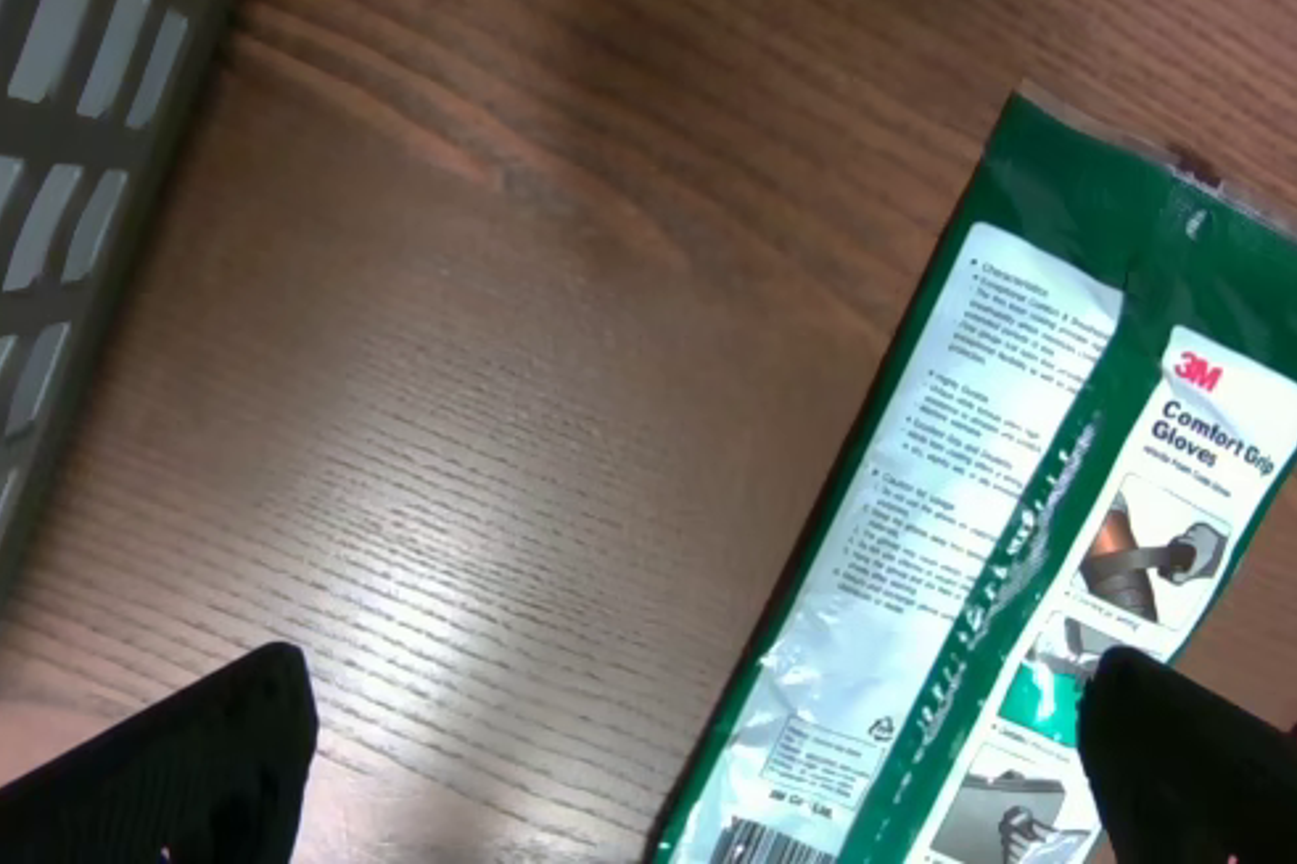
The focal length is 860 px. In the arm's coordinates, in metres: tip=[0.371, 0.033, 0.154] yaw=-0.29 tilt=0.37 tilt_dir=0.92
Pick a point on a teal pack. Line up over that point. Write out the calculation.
Teal pack: pixel (1134, 334)
Spot straight below the gripper: (612, 445)
Gap right in the image ≈ 0.155 m
Gap up in the image ≈ 0.035 m
Image right, in the arm's axes = (cos(yaw), sin(yaw)) = (cos(-0.29), sin(-0.29)) = (0.958, -0.286)
Image up, in the arm's axes = (-sin(yaw), cos(yaw)) = (0.286, 0.958)
Move = gap right * image right + gap up * image up = 0.155 * (0.958, -0.286) + 0.035 * (0.286, 0.958) = (0.158, -0.011) m
Target = tip + move = (0.371, 0.033) + (0.158, -0.011) = (0.529, 0.022) m
Length of the move = sqrt(0.158^2 + (-0.011)^2) = 0.158 m
Lined up to begin with (within 0.02 m)? 0.158 >= 0.02, so no
